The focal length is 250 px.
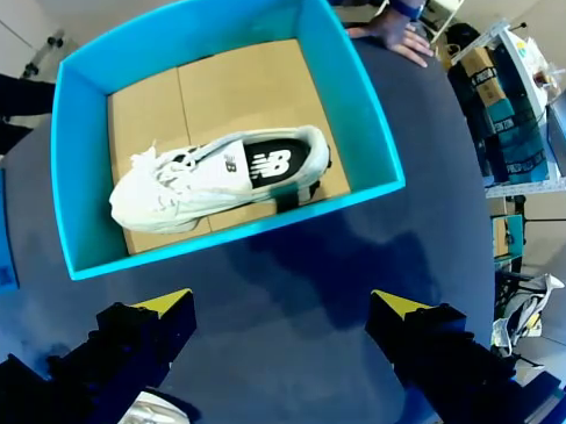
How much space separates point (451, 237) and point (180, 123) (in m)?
0.506

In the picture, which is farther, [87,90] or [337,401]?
[337,401]

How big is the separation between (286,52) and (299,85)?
0.228 ft

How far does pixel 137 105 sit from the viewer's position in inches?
12.79

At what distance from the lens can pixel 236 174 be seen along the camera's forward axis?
23.7cm

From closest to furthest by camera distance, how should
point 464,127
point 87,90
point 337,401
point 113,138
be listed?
1. point 87,90
2. point 113,138
3. point 337,401
4. point 464,127

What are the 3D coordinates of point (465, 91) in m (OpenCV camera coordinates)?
(0.965, -0.629, 0.904)

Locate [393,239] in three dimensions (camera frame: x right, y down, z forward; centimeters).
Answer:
(17.7, 4.6, 36.4)

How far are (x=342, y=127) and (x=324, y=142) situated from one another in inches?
4.04

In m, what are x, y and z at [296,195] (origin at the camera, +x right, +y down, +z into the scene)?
(0.020, -0.023, 0.345)

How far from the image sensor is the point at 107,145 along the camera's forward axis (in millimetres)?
317

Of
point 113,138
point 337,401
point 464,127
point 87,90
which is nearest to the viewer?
point 87,90

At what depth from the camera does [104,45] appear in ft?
0.672

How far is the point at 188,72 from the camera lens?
0.333 m

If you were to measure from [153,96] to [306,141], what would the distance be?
266 mm

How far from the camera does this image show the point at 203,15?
23.8 centimetres

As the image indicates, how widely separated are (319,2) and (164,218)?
1.085 feet

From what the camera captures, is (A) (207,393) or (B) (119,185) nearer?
(B) (119,185)

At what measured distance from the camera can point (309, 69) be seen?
34.6cm

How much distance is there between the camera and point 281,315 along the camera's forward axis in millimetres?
347

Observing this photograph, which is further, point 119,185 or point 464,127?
point 464,127

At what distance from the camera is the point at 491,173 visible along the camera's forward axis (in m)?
0.971

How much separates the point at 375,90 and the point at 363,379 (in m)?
0.523
